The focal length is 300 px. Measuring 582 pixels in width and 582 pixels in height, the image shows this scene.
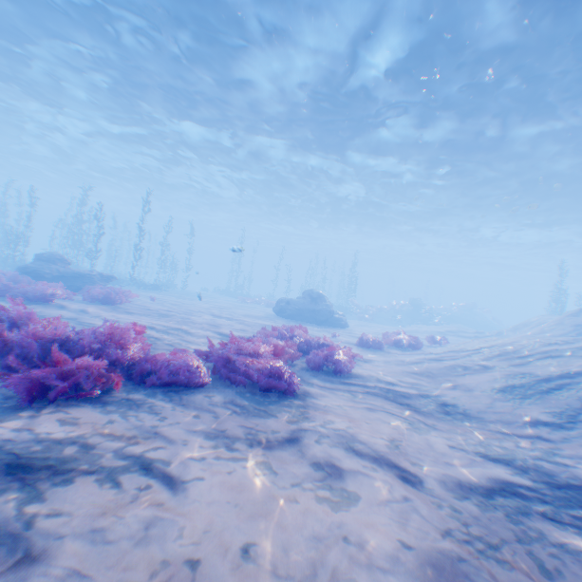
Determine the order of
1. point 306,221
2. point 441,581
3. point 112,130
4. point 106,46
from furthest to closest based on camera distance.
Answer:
1. point 306,221
2. point 112,130
3. point 106,46
4. point 441,581

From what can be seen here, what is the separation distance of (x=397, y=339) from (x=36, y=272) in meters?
17.0

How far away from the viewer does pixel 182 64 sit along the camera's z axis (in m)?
16.0

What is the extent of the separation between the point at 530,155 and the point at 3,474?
2580cm

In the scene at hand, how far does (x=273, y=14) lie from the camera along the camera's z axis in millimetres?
12214

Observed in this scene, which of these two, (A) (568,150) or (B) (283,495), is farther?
(A) (568,150)

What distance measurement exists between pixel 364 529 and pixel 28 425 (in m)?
3.35

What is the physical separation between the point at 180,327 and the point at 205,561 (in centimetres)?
902

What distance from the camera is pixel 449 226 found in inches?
1424

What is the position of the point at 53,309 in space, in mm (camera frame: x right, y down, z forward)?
(-7597, 577, 9827)

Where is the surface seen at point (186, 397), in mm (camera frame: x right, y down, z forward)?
(-1527, 1558, 4479)

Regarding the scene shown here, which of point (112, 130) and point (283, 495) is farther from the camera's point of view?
point (112, 130)

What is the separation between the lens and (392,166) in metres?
23.5

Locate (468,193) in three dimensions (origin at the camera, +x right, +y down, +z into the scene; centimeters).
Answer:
(1530, -842, 2594)

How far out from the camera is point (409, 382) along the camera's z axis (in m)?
7.54

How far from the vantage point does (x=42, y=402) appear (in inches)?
144

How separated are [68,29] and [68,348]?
61.4ft

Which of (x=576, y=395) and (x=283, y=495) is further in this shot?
(x=576, y=395)

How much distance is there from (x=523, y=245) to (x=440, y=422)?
145 ft

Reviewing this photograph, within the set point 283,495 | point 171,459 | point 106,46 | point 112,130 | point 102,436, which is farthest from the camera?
point 112,130

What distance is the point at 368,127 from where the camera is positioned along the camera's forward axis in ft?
61.8

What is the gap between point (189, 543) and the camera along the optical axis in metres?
2.05

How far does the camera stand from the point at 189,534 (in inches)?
83.5
